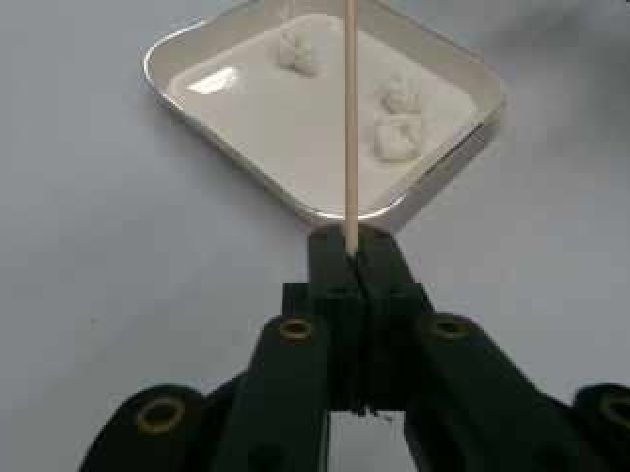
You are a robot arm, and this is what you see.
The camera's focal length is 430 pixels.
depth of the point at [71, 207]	179mm
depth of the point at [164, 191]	189mm
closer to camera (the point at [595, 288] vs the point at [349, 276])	The point at [349, 276]
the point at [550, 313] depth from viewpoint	177mm
